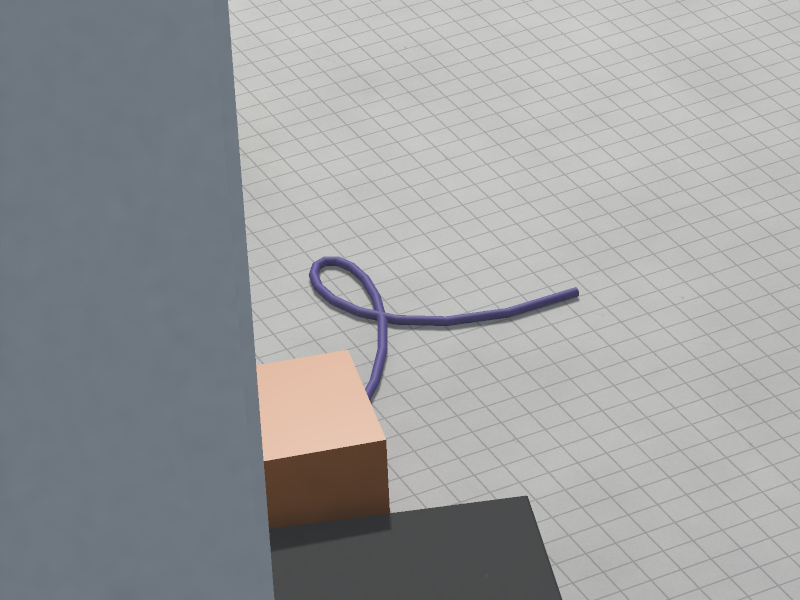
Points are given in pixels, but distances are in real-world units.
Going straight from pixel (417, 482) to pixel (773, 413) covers eleven centimetres.
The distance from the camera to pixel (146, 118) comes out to fifty-one centimetres.
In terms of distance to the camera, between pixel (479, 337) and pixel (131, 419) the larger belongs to pixel (479, 337).
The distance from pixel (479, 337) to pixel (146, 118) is forty-five centimetres.
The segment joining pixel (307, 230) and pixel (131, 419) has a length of forty-eight centimetres.
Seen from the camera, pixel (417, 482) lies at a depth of eighty-nine centimetres.
